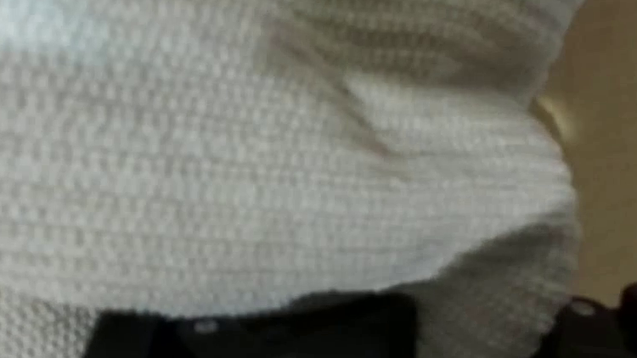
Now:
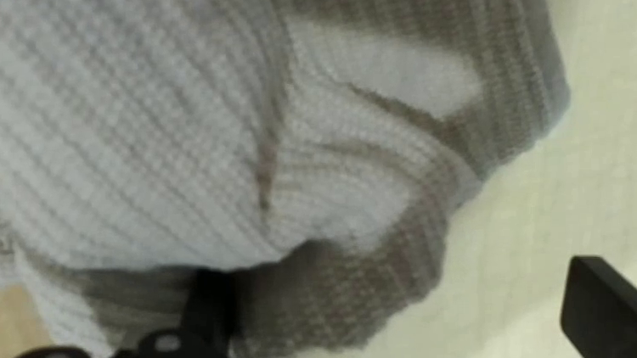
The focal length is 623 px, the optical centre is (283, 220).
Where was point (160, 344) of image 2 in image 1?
on the gripper
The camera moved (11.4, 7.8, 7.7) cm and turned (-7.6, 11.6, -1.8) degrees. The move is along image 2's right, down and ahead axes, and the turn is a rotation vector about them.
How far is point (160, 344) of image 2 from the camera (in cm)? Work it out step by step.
Same point in image 1: it moves with the camera, so can't triangulate
Depth ≈ 11.3 cm
